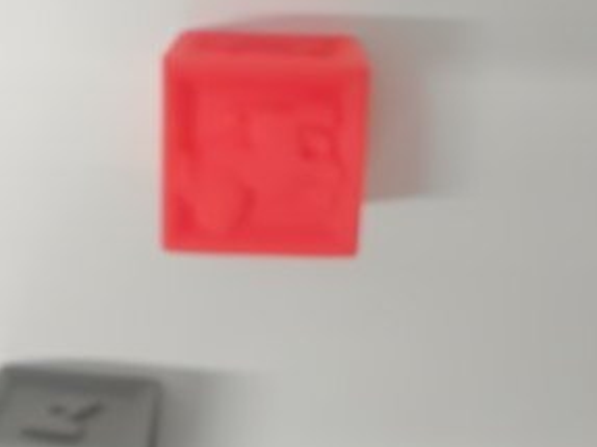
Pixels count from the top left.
> Point (344, 90) closer than point (406, 277)?
yes
> Give the depth of point (589, 369) relative to the camera.
0.354 metres
> Depth reading at point (404, 312)?
0.347 metres
> Check whether the distance from the camera to point (462, 265) is below 0.7 metres.
yes
